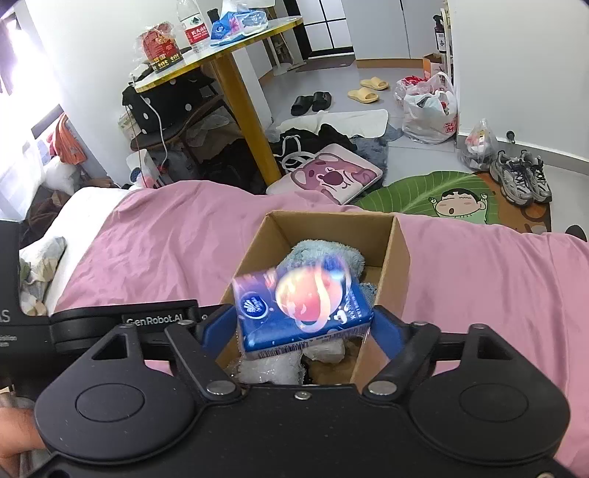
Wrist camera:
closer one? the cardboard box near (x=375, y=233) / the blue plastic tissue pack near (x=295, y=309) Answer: Between the cardboard box near (x=375, y=233) and the blue plastic tissue pack near (x=295, y=309), the one closer to the camera is the blue plastic tissue pack.
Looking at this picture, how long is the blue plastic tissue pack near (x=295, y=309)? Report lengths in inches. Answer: The span of the blue plastic tissue pack near (x=295, y=309) along its longest direction is 2.3 in.
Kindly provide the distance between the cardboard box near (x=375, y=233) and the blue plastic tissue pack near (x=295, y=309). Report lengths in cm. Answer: The vector from the cardboard box near (x=375, y=233) to the blue plastic tissue pack near (x=295, y=309) has a length of 16.9 cm.
